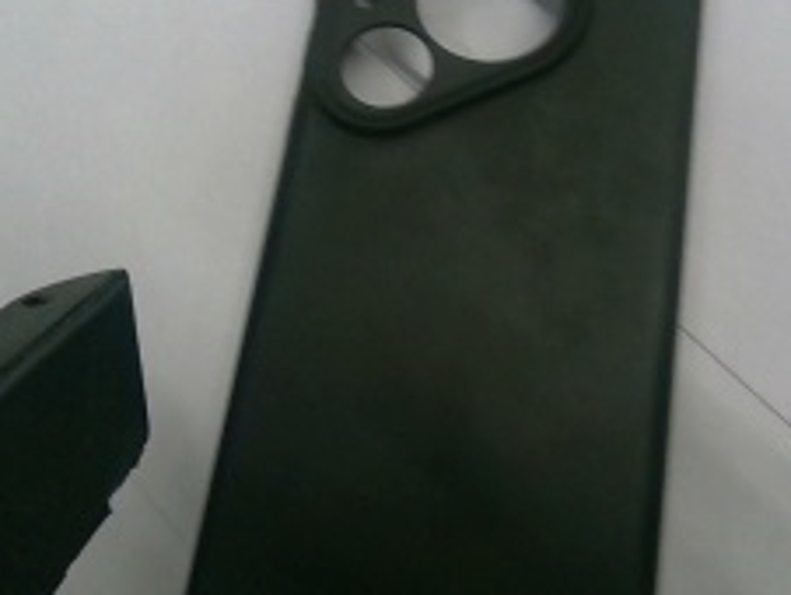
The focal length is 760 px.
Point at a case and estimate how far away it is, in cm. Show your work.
Location: (477, 327)
Endpoints: (262, 262), (678, 294)
Size in pixels = sqrt((678 - 262)^2 + (294 - 262)^2) = 417 px
Actual size: about 7.7 cm
Depth = focal length * actual size / size in pixels = 760 * 7.7 / 417 = 14.0 cm
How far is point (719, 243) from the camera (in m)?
0.145
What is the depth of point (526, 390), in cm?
13.4
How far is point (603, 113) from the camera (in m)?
0.145
